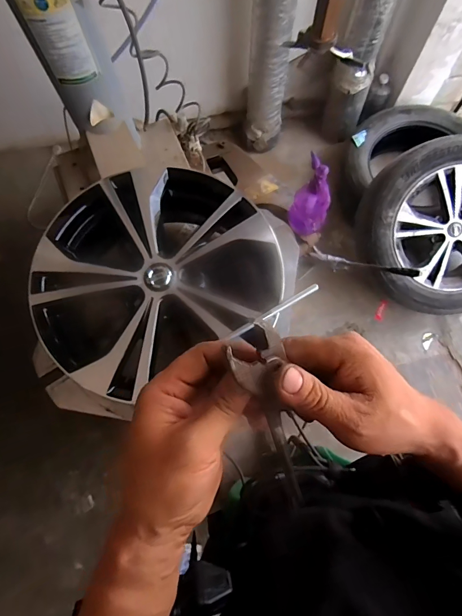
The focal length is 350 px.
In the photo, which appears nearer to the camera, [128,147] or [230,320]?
[230,320]

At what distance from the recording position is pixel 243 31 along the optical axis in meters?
1.33

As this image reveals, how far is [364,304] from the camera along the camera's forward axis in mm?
1450

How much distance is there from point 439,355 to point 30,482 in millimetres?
1637

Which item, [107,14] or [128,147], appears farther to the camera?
[128,147]

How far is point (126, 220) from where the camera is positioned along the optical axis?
2.090ft

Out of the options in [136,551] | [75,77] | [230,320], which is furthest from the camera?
[75,77]

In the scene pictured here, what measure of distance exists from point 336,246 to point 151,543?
1.51 m

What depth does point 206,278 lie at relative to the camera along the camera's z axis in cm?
92.2

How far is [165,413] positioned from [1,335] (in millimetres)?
1435

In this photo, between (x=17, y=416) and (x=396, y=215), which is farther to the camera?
(x=17, y=416)

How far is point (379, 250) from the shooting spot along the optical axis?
1.25m

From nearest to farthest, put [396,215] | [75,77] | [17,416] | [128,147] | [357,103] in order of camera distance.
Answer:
[75,77], [128,147], [396,215], [17,416], [357,103]

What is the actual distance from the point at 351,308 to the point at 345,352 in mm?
1285

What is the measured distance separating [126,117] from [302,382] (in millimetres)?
1094

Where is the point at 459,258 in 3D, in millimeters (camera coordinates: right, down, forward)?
(822, -177, 1269)

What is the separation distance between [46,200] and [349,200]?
51.96 inches

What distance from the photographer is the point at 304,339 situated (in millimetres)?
251

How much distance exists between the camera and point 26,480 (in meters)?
1.30

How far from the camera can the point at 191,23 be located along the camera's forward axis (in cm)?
129.9

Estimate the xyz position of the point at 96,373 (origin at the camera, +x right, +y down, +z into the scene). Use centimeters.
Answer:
(-21.6, 10.5, 57.3)

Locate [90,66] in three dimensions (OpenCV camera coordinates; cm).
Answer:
(-32.8, -56.2, 83.4)

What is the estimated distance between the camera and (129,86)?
3.339 feet
